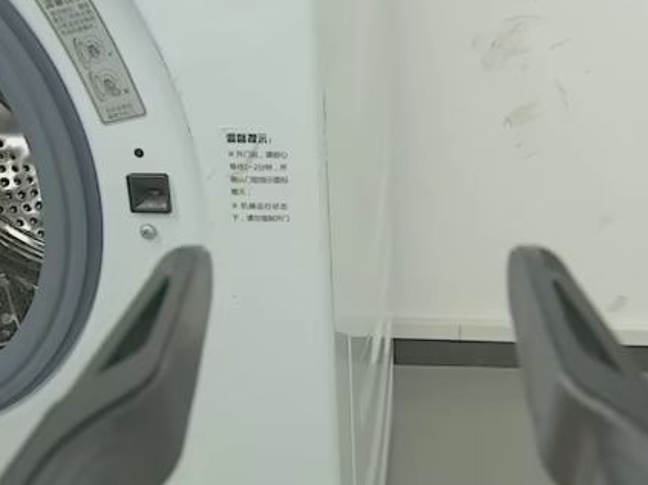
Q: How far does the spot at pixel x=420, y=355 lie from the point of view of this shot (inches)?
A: 43.7 in
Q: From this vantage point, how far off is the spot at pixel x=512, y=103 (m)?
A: 0.947 m
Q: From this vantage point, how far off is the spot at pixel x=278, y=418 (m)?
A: 0.437 m
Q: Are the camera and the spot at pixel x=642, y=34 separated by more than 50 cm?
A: yep
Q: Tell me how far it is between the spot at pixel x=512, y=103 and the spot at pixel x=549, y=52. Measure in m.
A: 0.075 m
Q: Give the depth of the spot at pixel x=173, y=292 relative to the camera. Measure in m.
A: 0.101 m
